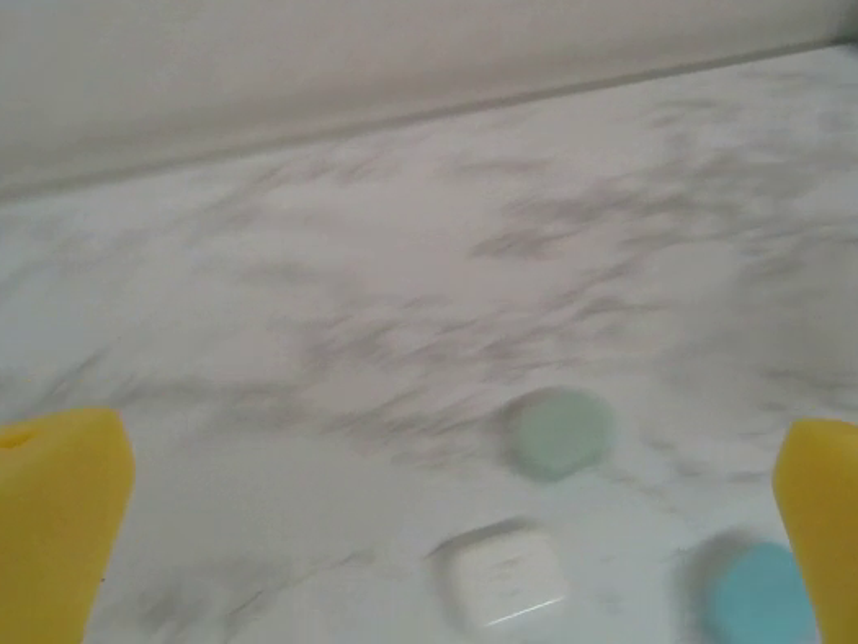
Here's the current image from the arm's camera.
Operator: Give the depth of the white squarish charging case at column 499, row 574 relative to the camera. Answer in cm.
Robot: 32.4 cm
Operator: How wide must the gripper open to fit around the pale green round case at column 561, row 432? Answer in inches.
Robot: 2.4 in
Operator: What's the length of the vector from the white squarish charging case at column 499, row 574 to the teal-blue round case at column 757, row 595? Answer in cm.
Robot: 12.5 cm
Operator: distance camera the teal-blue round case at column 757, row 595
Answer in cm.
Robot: 30.8 cm
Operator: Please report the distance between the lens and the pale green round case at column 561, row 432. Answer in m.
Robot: 0.378 m
